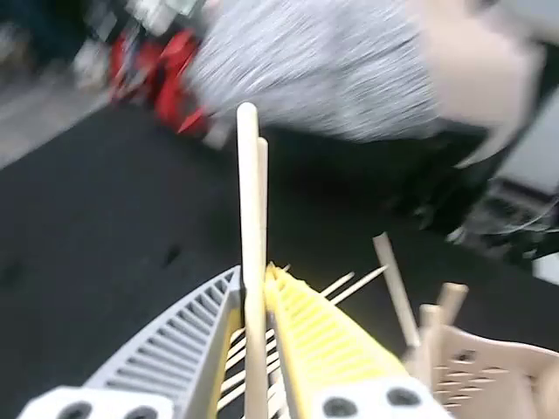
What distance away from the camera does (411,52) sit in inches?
14.63

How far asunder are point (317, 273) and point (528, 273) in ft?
0.882

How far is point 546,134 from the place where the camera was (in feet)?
5.240

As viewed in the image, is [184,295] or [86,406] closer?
[86,406]

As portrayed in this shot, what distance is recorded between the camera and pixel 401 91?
1.228ft

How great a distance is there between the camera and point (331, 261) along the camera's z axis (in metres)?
0.466

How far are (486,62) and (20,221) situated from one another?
583 millimetres

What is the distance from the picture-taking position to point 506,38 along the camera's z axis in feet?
1.660

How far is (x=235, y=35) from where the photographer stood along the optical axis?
0.381 m

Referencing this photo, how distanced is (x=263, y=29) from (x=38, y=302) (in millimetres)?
341

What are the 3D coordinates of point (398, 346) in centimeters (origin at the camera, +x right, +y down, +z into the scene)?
(13.0, 14.3, 40.3)

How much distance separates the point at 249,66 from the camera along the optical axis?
1.227 ft

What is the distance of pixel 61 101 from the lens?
1999 mm

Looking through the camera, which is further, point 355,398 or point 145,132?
point 145,132

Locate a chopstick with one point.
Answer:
(249, 175)

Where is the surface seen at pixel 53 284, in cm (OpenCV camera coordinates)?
(-21.8, 8.1, 40.3)

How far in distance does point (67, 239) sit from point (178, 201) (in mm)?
132

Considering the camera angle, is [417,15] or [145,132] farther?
[145,132]
